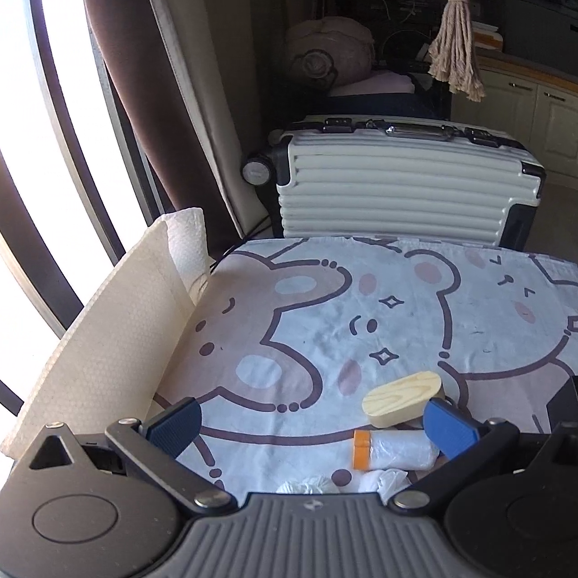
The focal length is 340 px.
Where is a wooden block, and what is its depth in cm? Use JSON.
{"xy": [399, 401], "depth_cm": 34.6}
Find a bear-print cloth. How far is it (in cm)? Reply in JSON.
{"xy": [296, 327], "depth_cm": 47.3}
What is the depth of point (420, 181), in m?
0.485
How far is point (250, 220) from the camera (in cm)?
63.5
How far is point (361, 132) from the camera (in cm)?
50.7
